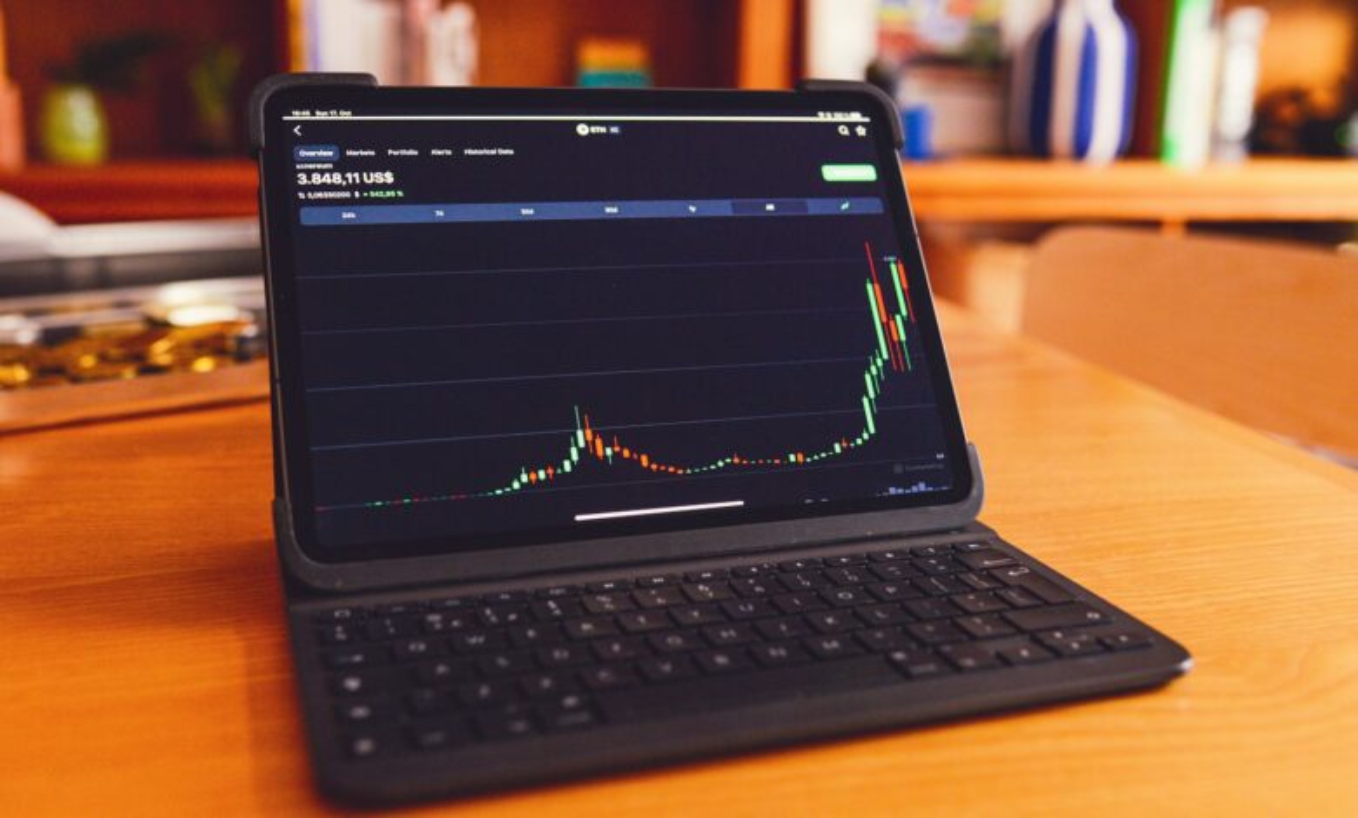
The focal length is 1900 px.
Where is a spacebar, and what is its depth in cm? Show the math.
Position in the image: (747, 688)
Edges: (601, 705), (894, 670)
Size in the image = √((894 - 601)² + (705 - 670)²) = 295 px
True size ≈ 8.2 cm
Depth = focal length · true size / size in the image = 1900 · 8.2 / 295 = 52.8 cm
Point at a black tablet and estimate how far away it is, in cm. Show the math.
Position in the image: (596, 326)
Edges: (272, 305), (941, 347)
Size in the image = √((941 - 272)² + (347 - 305)²) = 670 px
True size ≈ 22.8 cm
Depth = focal length · true size / size in the image = 1900 · 22.8 / 670 = 64.7 cm
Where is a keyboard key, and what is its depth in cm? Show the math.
Position in the image: (1055, 616)
Edges: (1007, 618), (1106, 615)
Size in the image = √((1106 - 1007)² + (618 - 615)²) = 99 px
True size ≈ 3.0 cm
Depth = focal length · true size / size in the image = 1900 · 3.0 / 99 = 57.6 cm
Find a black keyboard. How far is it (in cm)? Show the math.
Position in the image: (686, 639)
Edges: (331, 681), (1146, 632)
Size in the image = √((1146 - 331)² + (681 - 632)²) = 816 px
True size ≈ 23.7 cm
Depth = focal length · true size / size in the image = 1900 · 23.7 / 816 = 55.2 cm
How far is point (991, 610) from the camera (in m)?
0.576
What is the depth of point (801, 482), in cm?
64.3
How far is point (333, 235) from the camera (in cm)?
62.9
